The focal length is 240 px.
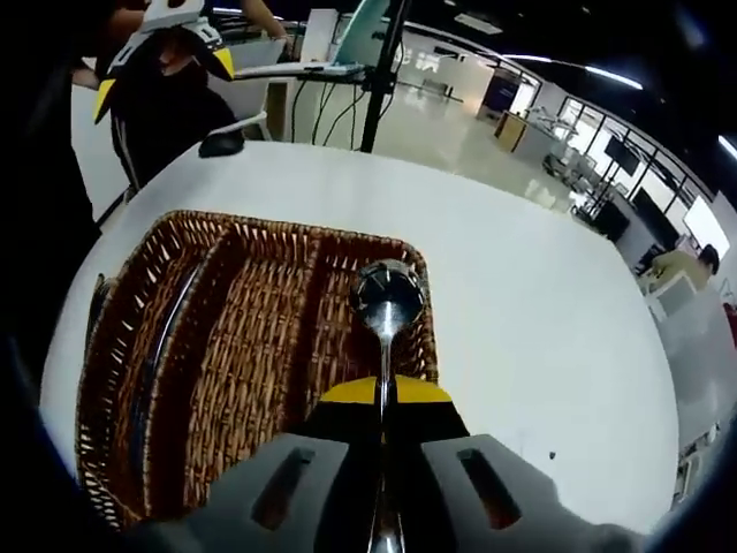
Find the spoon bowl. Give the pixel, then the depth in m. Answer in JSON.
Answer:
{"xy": [386, 295], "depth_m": 0.129}

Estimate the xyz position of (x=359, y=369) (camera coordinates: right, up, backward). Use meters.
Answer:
(-0.016, -0.073, -0.166)

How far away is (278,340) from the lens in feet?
0.541

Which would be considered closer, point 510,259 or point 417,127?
point 510,259

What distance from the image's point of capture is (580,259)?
0.353 m

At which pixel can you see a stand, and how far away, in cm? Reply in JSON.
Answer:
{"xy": [386, 69], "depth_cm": 44.6}

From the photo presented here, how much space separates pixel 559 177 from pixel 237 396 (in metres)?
5.672

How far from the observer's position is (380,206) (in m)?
0.309

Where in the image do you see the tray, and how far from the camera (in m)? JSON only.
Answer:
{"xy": [286, 228], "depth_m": 0.185}

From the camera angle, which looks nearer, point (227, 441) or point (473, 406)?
point (227, 441)

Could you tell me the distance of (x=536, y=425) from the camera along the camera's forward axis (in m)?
0.155

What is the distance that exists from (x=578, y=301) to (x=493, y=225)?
0.182 metres

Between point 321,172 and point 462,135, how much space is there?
4370 millimetres

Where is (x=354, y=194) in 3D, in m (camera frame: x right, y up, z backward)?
(-0.038, 0.101, -0.318)

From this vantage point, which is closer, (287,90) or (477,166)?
(287,90)

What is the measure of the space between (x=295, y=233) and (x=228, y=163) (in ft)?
0.933

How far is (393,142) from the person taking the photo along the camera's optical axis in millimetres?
2713

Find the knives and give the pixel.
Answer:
(141,415)

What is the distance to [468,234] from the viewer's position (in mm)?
309

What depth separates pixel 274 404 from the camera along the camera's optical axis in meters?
0.133

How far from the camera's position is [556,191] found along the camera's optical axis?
3296 mm
